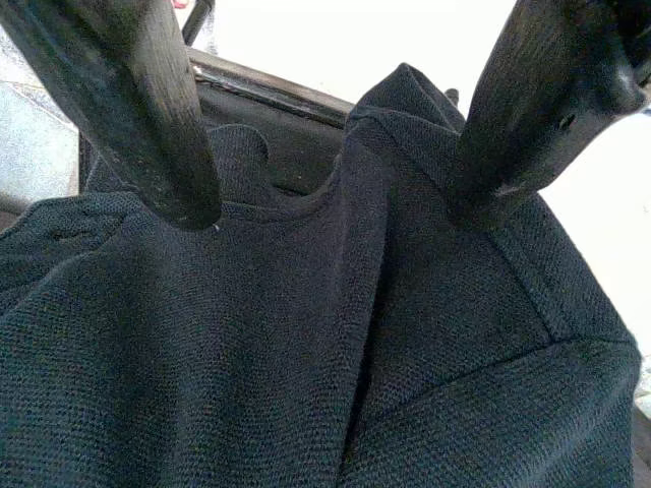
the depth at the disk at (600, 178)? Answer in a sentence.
I'd need a view that shows the disk, and this one doesn't.

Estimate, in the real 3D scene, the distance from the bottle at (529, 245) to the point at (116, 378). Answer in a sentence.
I can't see the bottle here.

